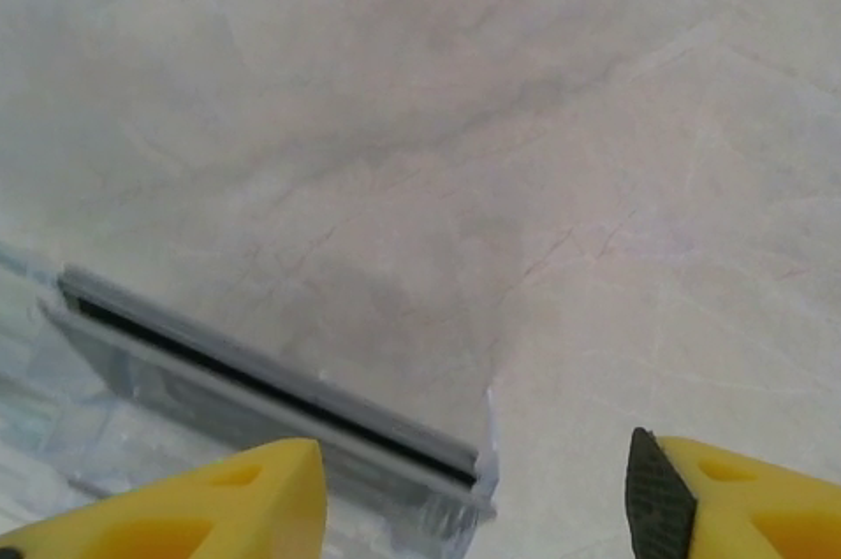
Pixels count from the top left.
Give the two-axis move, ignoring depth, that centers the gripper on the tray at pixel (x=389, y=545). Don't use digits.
Left three centimetres; down thirteen centimetres
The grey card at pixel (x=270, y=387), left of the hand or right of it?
Left
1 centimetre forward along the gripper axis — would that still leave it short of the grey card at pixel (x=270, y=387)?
Yes
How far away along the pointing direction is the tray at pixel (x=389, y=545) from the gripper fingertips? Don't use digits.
Nine centimetres
